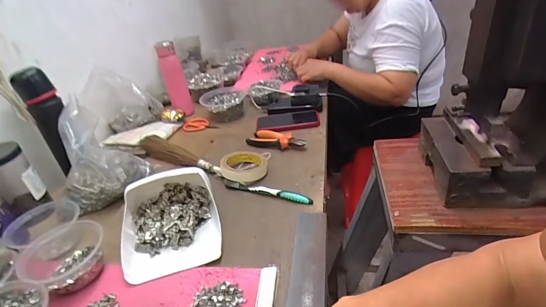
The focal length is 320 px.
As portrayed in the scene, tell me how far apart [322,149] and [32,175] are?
59.6cm

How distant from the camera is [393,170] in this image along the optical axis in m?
0.692

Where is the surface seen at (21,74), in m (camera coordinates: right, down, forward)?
(-0.495, -0.156, 0.632)

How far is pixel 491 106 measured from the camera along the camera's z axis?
0.532 m

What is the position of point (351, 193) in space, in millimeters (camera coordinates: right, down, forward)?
(360, 183, 1466)

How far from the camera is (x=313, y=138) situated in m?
0.780

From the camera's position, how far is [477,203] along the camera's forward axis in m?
0.558

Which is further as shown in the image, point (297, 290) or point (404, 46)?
point (404, 46)

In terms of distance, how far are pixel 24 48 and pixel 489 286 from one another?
36.73 inches

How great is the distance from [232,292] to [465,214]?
413 millimetres

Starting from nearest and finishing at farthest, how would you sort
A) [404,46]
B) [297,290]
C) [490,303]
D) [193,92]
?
1. [490,303]
2. [297,290]
3. [404,46]
4. [193,92]

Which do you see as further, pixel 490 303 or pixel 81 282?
pixel 81 282

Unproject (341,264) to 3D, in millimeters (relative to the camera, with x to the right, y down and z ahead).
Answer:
(225, 365, 1055)

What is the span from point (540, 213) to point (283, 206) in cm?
43.0

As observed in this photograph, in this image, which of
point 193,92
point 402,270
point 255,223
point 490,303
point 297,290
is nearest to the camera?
point 490,303

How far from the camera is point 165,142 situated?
31.34 inches

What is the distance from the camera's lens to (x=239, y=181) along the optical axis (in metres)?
0.645

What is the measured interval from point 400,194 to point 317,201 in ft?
0.563

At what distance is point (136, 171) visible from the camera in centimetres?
68.4

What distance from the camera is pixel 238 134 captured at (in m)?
0.849

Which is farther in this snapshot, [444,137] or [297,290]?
[444,137]

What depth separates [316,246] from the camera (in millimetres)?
482

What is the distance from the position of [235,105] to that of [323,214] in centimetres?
49.9
